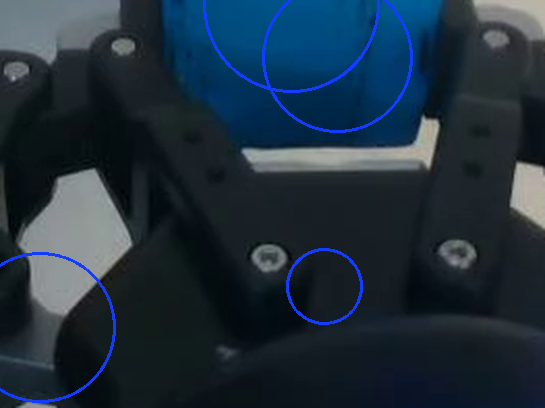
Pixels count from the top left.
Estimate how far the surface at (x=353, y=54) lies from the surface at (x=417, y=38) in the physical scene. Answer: roughly 1.0 centimetres
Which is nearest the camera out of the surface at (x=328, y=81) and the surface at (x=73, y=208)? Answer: the surface at (x=328, y=81)
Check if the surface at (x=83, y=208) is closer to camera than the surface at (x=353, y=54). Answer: nope
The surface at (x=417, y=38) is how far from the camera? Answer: roughly 19.2 centimetres
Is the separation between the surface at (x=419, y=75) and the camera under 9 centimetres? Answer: nope
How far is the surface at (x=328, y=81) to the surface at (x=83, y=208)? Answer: roughly 17.9 centimetres
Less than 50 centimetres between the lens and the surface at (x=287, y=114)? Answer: yep
